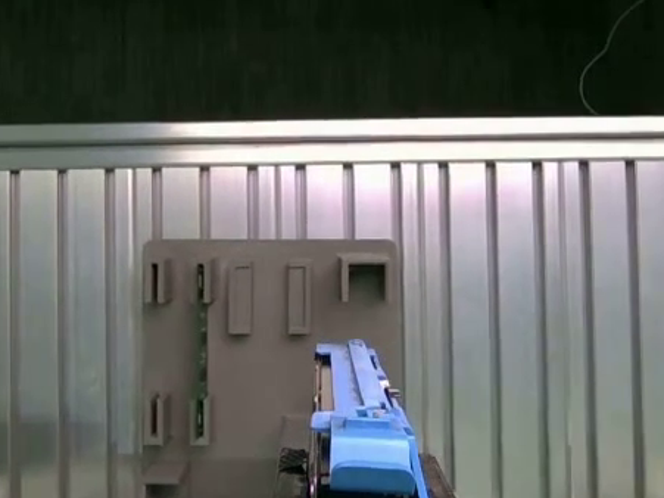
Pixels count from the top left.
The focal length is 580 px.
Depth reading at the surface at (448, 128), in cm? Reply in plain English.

That's 48.4 cm.

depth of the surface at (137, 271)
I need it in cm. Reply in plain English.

48.0 cm.

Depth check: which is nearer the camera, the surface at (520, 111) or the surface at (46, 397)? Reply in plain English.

The surface at (46, 397), by the look of it.

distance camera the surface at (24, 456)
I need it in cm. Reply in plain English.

Roughly 48.0 cm.

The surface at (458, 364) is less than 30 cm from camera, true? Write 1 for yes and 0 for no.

0

